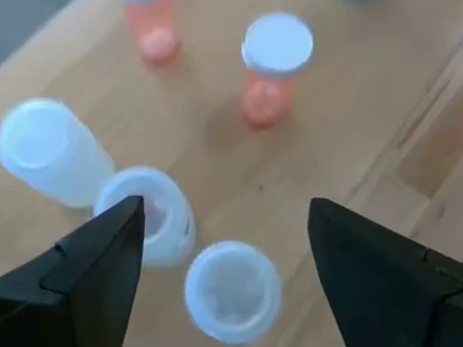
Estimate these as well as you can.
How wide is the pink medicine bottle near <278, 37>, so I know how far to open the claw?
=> 2.3 cm
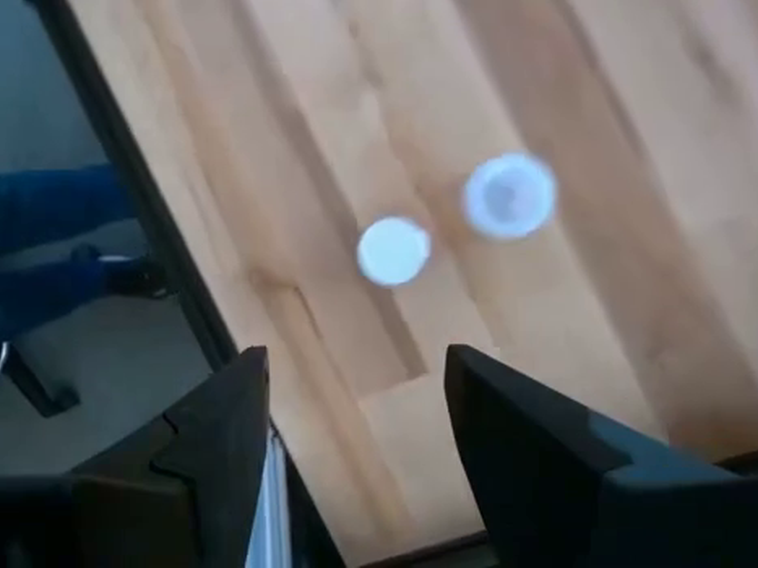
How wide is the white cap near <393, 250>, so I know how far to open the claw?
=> 2.9 cm
